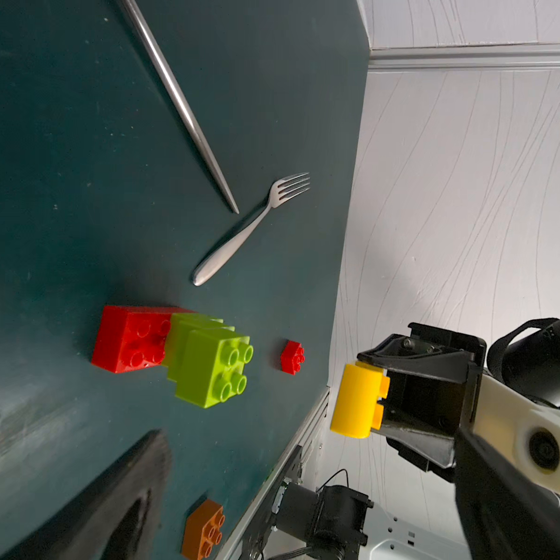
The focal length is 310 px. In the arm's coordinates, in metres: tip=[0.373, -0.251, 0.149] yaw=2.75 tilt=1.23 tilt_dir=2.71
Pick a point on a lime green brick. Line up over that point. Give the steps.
Lime green brick: at (208, 353)
Going straight down, the gripper lands at: (10, 340)
Gap right in the picture ≈ 0.040 m
Gap up in the picture ≈ -0.020 m
Picture right, in the arm's axes = (cos(yaw), sin(yaw)) = (cos(2.75), sin(2.75)) = (-0.924, 0.382)
Picture up, in the arm's axes = (-sin(yaw), cos(yaw)) = (-0.382, -0.924)
Move = gap right × picture right + gap up × picture up = 0.040 × (-0.924, 0.382) + (-0.020) × (-0.382, -0.924) = (-0.029, 0.034) m
Target = tip + move = (0.373, -0.251) + (-0.029, 0.034) = (0.344, -0.217) m
Length of the move = √((-0.029)² + 0.034²) = 0.045 m
Lined up before moving (within 0.02 m)? 0.045 ≥ 0.02, so no
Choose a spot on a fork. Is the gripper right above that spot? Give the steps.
Fork: at (292, 185)
Going straight down, the gripper lands at: (10, 340)
Gap right in the picture ≈ 0.295 m
Gap up in the picture ≈ -0.010 m (as if seen from straight overhead; perspective puts the point's pixel above the landing spot)
Picture right, in the arm's axes = (cos(yaw), sin(yaw)) = (cos(2.75), sin(2.75)) = (-0.924, 0.382)
Picture up, in the arm's axes = (-sin(yaw), cos(yaw)) = (-0.382, -0.924)
Move = gap right × picture right + gap up × picture up = 0.295 × (-0.924, 0.382) + (-0.010) × (-0.382, -0.924) = (-0.269, 0.122) m
Target = tip + move = (0.373, -0.251) + (-0.269, 0.122) = (0.104, -0.129) m
Length of the move = √((-0.269)² + 0.122²) = 0.295 m
Lined up (within 0.02 m)? 0.295 ≥ 0.02, so no
